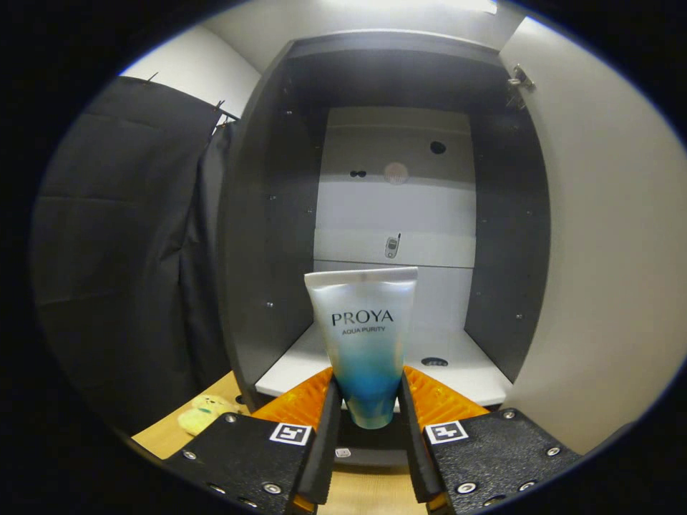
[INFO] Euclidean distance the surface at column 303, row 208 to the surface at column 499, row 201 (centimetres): 34.1
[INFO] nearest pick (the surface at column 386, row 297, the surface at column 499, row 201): surface at column 386, row 297
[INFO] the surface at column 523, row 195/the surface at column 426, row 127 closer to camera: surface at column 523, row 195
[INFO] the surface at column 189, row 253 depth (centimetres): 73.7
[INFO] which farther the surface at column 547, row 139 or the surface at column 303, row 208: surface at column 303, row 208
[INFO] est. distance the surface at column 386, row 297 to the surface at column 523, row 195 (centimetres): 28.0
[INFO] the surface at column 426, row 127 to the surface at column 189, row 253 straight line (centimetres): 87.8
